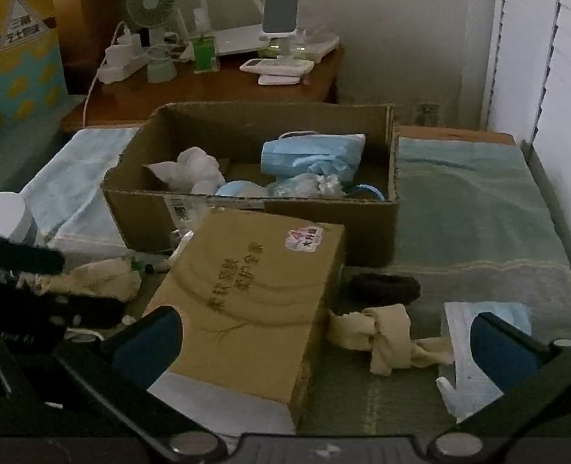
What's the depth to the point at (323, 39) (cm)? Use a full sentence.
Seen from the camera, the point at (323, 39) lies at a depth of 86.3 centimetres.
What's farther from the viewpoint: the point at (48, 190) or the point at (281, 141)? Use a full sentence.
Comparing the point at (48, 190) with the point at (281, 141), the object at greater depth is the point at (48, 190).
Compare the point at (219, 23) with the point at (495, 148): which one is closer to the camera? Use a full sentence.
The point at (219, 23) and the point at (495, 148) differ in depth, and the closer of them is the point at (495, 148).
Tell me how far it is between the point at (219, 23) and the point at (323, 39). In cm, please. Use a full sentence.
The distance of the point at (219, 23) from the point at (323, 39) is about 27.0 centimetres.
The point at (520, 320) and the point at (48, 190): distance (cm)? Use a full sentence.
The point at (520, 320) and the point at (48, 190) are 47.7 centimetres apart.
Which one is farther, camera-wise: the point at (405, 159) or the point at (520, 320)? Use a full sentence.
Looking at the point at (405, 159) and the point at (520, 320), the one further back is the point at (405, 159).
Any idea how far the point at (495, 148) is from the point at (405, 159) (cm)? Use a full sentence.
distance from the point at (495, 148) to the point at (405, 159) is roughly 10.6 centimetres
